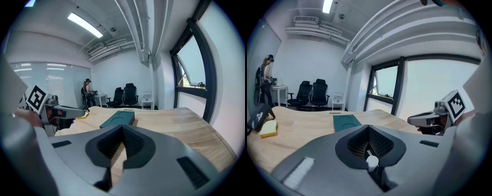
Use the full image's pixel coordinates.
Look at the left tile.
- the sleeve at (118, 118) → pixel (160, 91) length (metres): 1.69
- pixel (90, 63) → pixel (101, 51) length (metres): 1.17
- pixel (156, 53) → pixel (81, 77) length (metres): 3.36
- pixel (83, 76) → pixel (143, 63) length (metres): 3.00
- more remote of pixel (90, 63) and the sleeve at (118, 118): pixel (90, 63)
